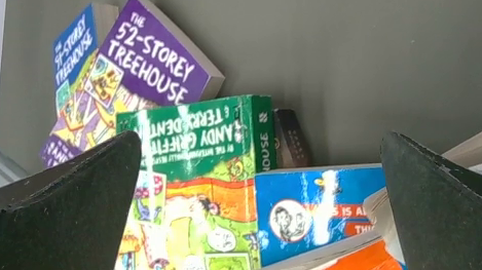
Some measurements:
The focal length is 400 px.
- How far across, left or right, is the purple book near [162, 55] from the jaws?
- Maybe 8.7 centimetres left.
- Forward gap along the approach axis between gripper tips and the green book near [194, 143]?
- 6.5 centimetres forward.
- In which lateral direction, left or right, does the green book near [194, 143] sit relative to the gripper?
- For the green book near [194, 143], it's left.
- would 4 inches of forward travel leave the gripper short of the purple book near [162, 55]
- yes
